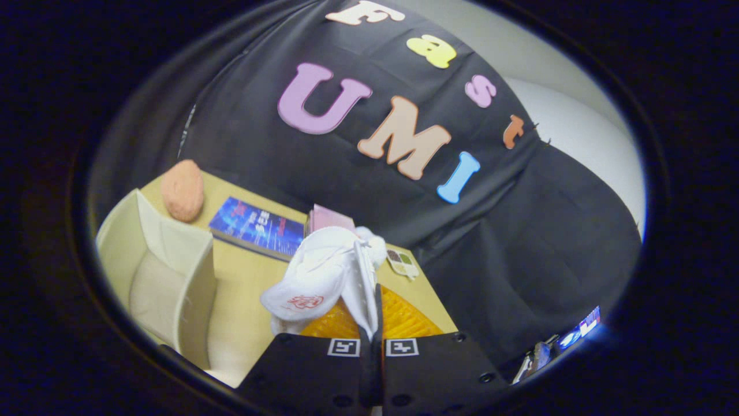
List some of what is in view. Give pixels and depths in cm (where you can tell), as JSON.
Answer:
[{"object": "blue book", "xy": [257, 229], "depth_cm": 42.7}, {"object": "pink box", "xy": [329, 218], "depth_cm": 60.3}, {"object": "cream storage box", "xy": [167, 278]}, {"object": "wooden table", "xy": [243, 278], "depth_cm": 31.6}, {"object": "white shoe", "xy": [323, 278]}, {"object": "small card", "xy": [402, 263], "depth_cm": 74.9}]

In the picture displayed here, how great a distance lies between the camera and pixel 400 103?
0.631 meters

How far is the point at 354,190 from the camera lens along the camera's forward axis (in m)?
0.807

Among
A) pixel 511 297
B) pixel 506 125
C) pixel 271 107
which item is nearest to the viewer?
pixel 271 107

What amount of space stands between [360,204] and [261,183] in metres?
0.449

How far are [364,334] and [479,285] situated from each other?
1038mm

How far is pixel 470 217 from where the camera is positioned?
3.341 ft

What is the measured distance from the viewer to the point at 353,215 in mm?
874

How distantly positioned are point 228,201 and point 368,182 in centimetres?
55.6

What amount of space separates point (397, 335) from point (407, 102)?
0.824 metres

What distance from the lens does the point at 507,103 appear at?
70.6 centimetres

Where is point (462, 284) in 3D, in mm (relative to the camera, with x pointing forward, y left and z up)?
(939, -512, -459)

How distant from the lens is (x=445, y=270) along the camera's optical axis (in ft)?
3.492

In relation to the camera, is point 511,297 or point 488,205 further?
point 488,205

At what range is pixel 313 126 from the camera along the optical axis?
61.0cm

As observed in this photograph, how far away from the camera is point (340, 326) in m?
0.089

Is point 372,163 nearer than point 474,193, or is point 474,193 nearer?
point 372,163

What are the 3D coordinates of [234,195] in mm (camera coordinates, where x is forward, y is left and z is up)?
(522, 482, 79)
